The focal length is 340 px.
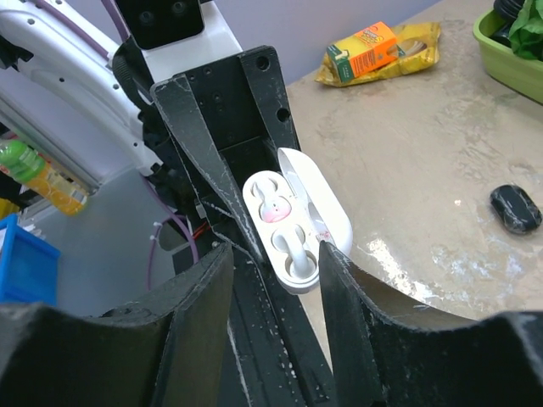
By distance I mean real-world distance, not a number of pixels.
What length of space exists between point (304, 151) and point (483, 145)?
0.282 meters

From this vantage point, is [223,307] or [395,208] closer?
[223,307]

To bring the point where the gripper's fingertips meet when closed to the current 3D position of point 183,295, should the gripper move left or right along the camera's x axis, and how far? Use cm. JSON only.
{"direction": "left", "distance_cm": 2.3}

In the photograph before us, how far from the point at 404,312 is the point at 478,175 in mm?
464

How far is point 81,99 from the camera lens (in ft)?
1.313

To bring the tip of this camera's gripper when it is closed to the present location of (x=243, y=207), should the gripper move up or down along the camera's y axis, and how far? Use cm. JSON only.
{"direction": "up", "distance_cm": 1.9}

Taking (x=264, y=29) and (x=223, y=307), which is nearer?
(x=223, y=307)

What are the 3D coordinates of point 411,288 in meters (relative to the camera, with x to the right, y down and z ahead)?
(0.161, 0.096, 0.400)

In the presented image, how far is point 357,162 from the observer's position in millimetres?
549

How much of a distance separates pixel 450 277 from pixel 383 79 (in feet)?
1.388

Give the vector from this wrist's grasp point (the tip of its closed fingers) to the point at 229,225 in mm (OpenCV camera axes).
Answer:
(-29, -8, 58)

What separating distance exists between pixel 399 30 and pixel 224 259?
2.387 ft

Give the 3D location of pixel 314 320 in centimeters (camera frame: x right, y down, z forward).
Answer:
(4.5, 14.2, 42.1)

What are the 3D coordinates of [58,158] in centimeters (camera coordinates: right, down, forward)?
(-47.1, -10.7, 70.7)

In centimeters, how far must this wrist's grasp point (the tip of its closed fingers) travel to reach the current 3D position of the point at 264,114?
8.2

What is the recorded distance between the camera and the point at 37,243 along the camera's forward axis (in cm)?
62.3

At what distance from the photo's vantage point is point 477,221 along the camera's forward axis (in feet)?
1.374

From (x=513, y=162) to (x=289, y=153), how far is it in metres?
0.427

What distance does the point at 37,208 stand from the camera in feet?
2.626

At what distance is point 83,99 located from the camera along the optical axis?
400 mm

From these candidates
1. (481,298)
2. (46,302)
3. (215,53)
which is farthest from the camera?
(46,302)

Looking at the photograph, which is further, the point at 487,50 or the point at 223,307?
the point at 487,50

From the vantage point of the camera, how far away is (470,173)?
1.517ft

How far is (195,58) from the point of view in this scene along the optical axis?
201 millimetres

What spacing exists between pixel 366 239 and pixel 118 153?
1.982 ft

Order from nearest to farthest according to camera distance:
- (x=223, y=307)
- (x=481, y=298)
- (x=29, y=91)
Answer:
(x=223, y=307) < (x=481, y=298) < (x=29, y=91)

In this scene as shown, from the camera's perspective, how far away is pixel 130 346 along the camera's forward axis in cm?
4.9
